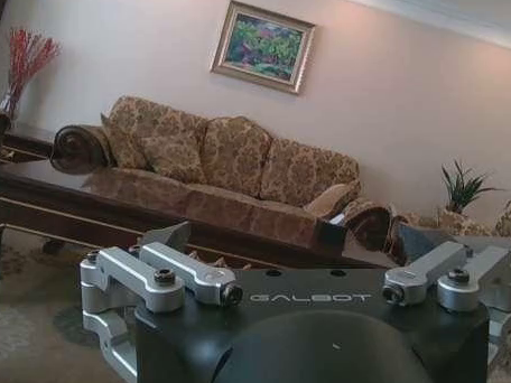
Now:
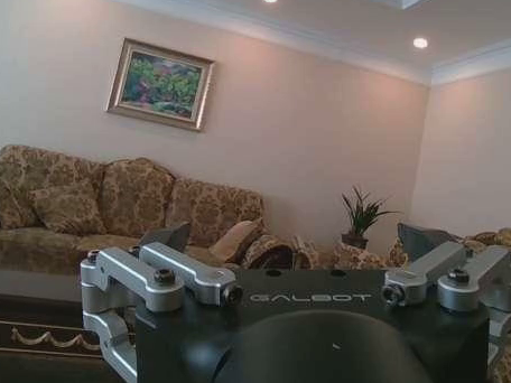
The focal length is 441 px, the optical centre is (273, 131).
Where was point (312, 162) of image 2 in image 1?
[410, 133]
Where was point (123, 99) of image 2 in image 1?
[227, 59]
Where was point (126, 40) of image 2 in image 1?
[231, 2]
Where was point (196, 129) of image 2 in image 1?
[295, 92]
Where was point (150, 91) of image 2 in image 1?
[252, 52]
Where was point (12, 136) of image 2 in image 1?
[128, 87]
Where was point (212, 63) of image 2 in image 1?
[313, 27]
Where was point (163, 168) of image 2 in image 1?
[260, 127]
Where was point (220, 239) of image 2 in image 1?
[314, 199]
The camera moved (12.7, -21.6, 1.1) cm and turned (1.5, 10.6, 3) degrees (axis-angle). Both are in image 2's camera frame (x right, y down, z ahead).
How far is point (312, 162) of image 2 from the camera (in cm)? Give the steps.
Same point in image 1: (410, 133)
Lens distortion: small
Without the rotation = (410, 133) rotated by (-1.5, -10.6, -3) degrees = (325, 139)
Shift in y = 139 - 162 = -23 px
Pixels from centre = 139 - 131 = 8 px
Depth = (focal length * move down - pixels from centre * move ahead) / shift = (441 * (-21.6) - 8 * 1.1) / (-23) = (-9525.6 - 8.8) / (-23) = -9534.4 / (-23) = 414.5 cm
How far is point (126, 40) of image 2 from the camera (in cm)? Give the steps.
Same point in image 1: (231, 2)
Lens distortion: small
Without the rotation = (231, 2) rotated by (-1.5, -10.6, -3) degrees = (140, 15)
Shift in y = 15 - 40 = -25 px
Pixels from centre = 15 - 131 = -116 px
Depth = (focal length * move down - pixels from centre * move ahead) / shift = (441 * (-21.6) - (-116) * 1.1) / (-25) = (-9525.6 - (-127.6)) / (-25) = -9398 / (-25) = 375.9 cm
